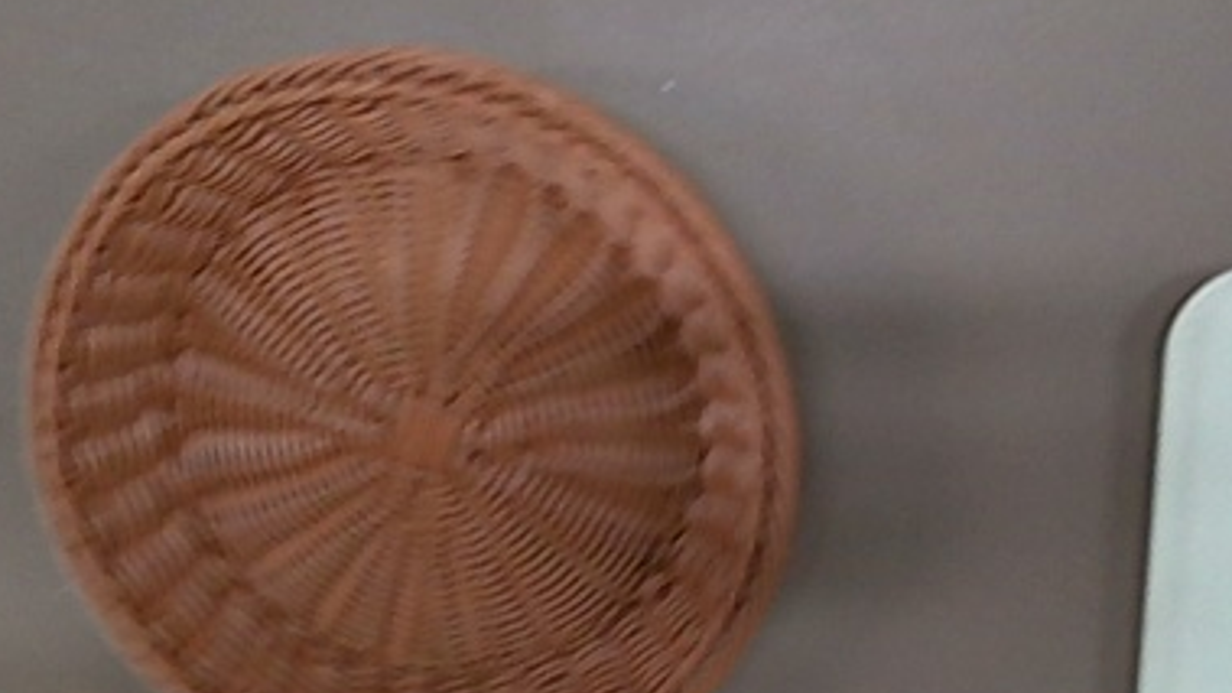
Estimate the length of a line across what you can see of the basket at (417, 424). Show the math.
True span ≈ 28.7 cm
Edge pixels: (30, 426), (794, 426)
Span in pixels = 794 − 30 = 764 px
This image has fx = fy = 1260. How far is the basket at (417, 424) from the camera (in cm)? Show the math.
Distance = focal length × true span ÷ span in pixels = 1260 × 28.7 ÷ 764 = 47.3 cm
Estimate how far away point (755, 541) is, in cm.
46.9
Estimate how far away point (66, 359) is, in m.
0.470
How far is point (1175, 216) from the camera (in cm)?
48.2
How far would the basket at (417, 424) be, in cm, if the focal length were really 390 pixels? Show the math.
Distance = focal length × true span ÷ span in pixels = 390 × 28.7 ÷ 764 = 14.7 cm
